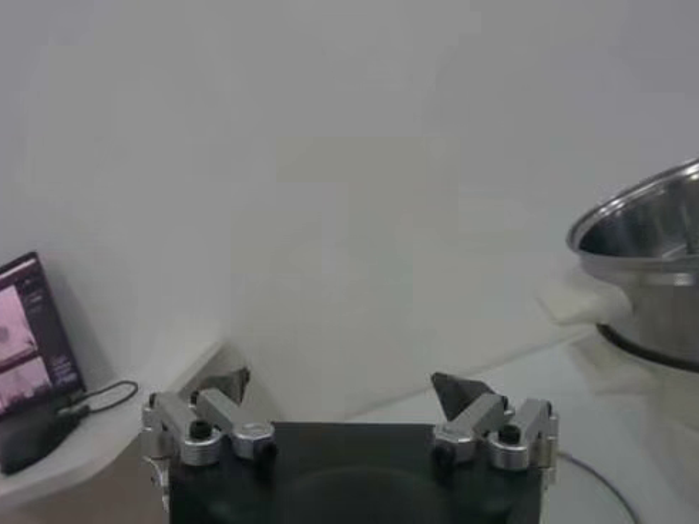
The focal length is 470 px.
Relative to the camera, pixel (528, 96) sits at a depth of 25.1 in.
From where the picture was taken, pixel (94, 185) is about 29.3 in away.
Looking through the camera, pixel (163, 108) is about 27.8 in away.
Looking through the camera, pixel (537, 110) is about 25.1 in away.
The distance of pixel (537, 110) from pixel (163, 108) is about 21.4 in.
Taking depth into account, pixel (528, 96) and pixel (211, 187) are 18.6 in apart.
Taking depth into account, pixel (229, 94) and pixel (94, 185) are 10.8 in apart.
